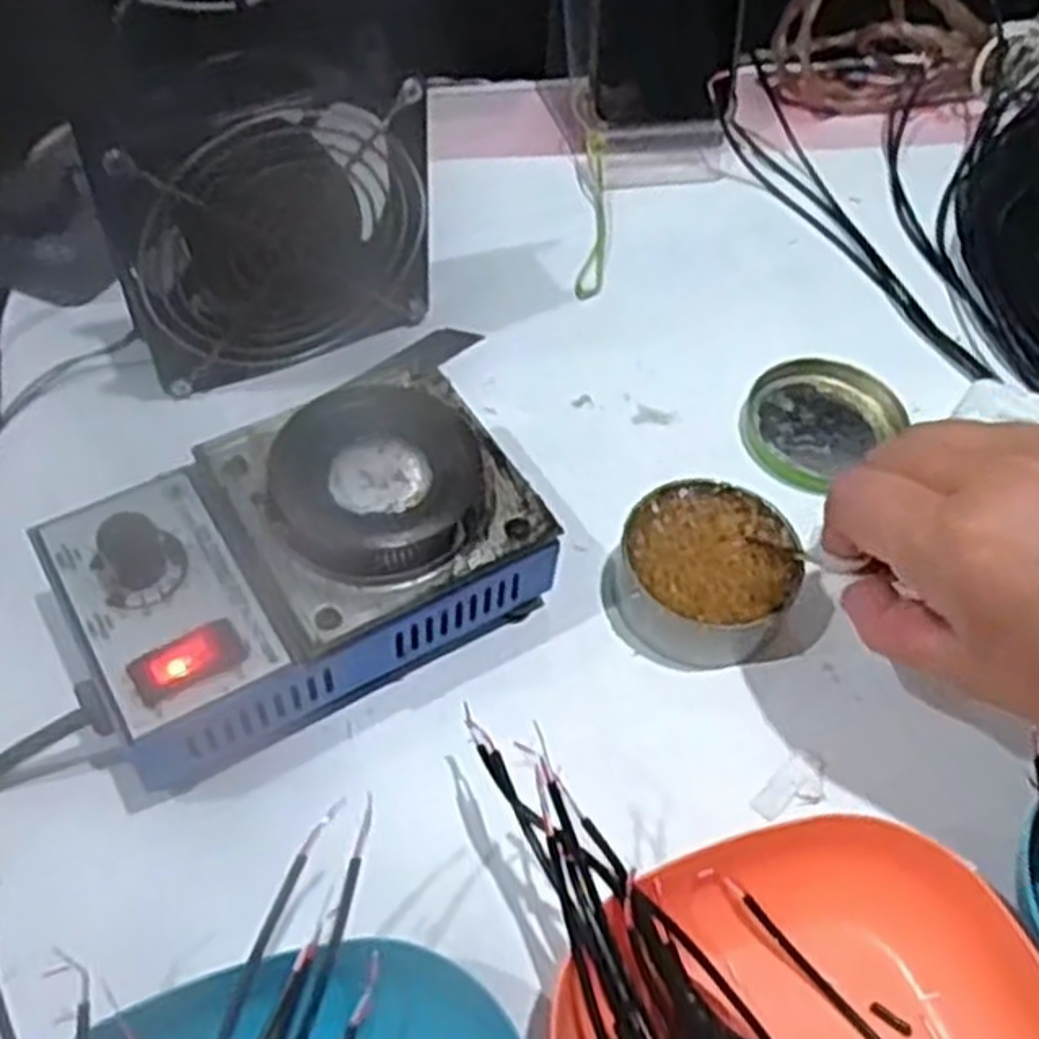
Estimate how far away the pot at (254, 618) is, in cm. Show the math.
Opposite edges: (75, 714), (528, 487)
True size: about 17.0 cm
Apparent size = sqrt((528 - 75)^2 + (714 - 487)^2) = 507 px
Focal length: about 1050 px
Distance from the camera = focal length * true size / apparent size = 1050 * 17.0 / 507 = 35.2 cm
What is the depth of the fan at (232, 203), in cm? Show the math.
Opposite edges: (98, 217), (428, 217)
True size: about 12.8 cm
Apparent size = 428 - 98 = 330 px
Distance from the camera = focal length * true size / apparent size = 1050 * 12.8 / 330 = 40.7 cm
